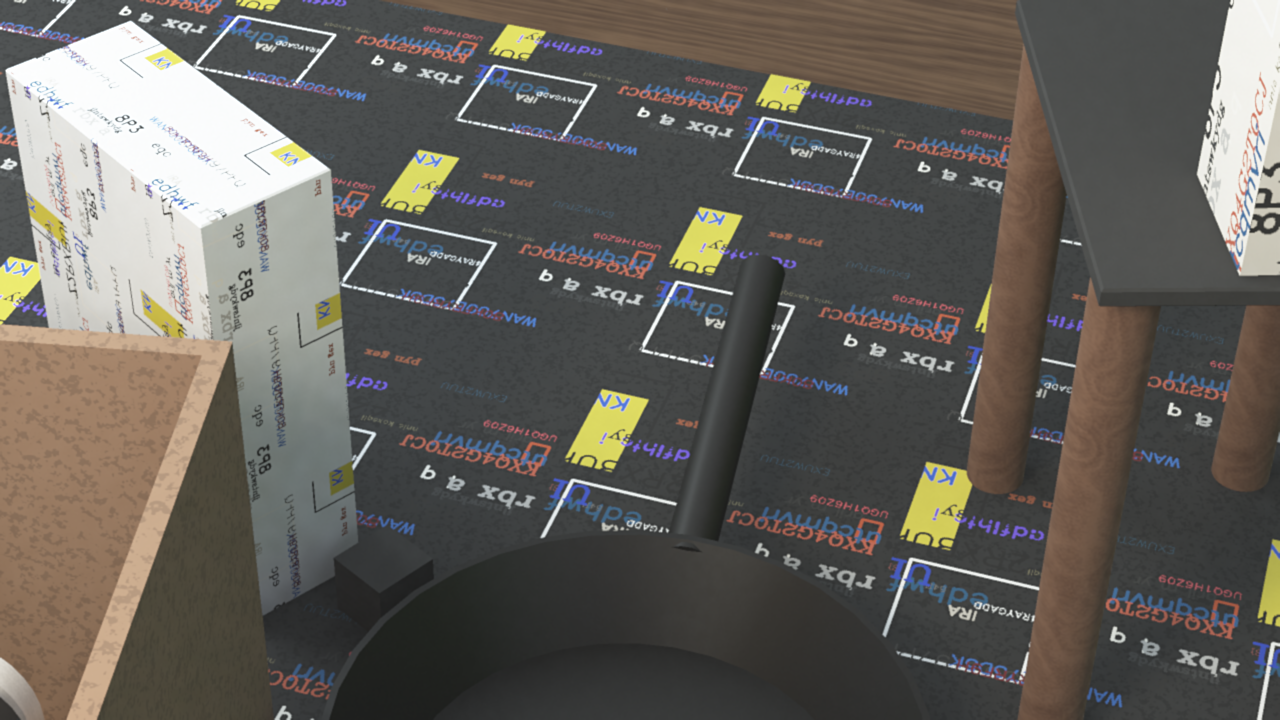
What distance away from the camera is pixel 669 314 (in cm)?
124.8

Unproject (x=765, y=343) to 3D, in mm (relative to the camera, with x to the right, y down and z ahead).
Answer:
(57, -8, 1136)

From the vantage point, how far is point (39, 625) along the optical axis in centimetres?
96.2

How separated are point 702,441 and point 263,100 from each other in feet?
1.394

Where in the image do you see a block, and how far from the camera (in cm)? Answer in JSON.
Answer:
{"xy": [379, 575], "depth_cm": 105.6}

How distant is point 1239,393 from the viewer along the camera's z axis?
1.122 metres

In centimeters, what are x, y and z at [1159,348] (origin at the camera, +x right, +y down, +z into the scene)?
(25.8, -0.6, 123.4)

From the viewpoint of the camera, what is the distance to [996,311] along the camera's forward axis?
1.088 m

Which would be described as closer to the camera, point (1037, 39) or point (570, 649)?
point (1037, 39)

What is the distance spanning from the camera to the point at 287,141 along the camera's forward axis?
3.231ft

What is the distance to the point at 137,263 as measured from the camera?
39.39 inches

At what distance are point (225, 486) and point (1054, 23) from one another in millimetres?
383

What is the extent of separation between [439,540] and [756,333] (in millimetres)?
171

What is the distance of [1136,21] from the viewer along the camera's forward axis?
1007 mm

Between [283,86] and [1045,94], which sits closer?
[1045,94]

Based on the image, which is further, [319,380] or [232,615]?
[319,380]

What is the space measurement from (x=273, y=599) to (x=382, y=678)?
0.091m

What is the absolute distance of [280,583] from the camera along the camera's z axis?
1074 mm
